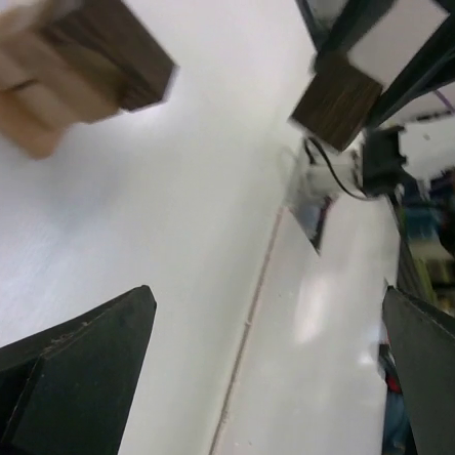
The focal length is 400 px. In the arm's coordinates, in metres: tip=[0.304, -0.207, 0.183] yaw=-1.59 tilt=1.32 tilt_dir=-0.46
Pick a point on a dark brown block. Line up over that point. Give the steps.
Dark brown block: pixel (334, 107)
Where the gripper would land: (15, 310)
Offset right in the picture ≈ 0.026 m
Offset up in the picture ≈ 0.085 m
Picture right, in the arm's axes = (cos(yaw), sin(yaw)) = (cos(-1.59), sin(-1.59)) = (-0.019, -1.000)
Picture up, in the arm's axes = (-sin(yaw), cos(yaw)) = (1.000, -0.019)
Move = offset right · picture right + offset up · picture up = 0.026 · (-0.019, -1.000) + 0.085 · (1.000, -0.019) = (0.085, -0.028) m
Goal = tip + move = (0.304, -0.207) + (0.085, -0.028) = (0.389, -0.235) m
Length of the move = √(0.085² + (-0.028)²) = 0.089 m
Lined up before the move (within 0.02 m)? 0.089 ≥ 0.02, so no
